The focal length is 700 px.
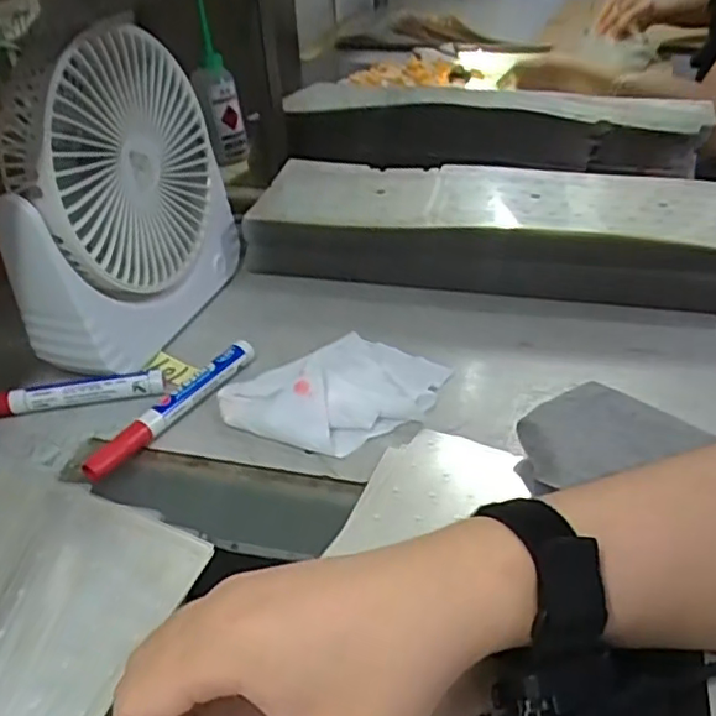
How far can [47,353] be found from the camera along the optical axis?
47.5 centimetres

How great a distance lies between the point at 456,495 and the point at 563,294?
0.761 ft

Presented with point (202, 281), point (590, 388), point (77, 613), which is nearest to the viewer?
point (77, 613)

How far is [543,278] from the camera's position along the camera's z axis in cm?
53.1

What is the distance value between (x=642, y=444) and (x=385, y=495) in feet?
0.500

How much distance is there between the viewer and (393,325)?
1.715 feet

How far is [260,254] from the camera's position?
597 mm

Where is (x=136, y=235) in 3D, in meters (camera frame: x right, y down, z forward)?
(-0.150, -0.082, 0.485)

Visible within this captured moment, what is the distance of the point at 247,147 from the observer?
834mm

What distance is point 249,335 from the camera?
1.830 ft

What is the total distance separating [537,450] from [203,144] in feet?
1.134

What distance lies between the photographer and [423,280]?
0.568 metres

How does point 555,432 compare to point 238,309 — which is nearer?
point 555,432

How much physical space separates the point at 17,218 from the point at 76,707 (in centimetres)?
27.5

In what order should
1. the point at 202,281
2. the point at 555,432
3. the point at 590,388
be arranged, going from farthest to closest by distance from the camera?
1. the point at 202,281
2. the point at 590,388
3. the point at 555,432

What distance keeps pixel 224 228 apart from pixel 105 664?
1.237ft

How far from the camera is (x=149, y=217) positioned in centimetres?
49.3

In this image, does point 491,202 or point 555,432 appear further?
point 491,202

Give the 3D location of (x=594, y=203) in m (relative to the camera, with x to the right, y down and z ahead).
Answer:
(0.179, -0.117, 0.532)

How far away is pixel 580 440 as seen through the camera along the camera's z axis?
15.10 inches

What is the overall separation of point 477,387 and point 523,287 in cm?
12.4

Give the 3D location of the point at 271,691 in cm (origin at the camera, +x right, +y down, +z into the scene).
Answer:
(-2.8, 10.8, 22.0)

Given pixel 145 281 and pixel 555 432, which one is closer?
pixel 555 432
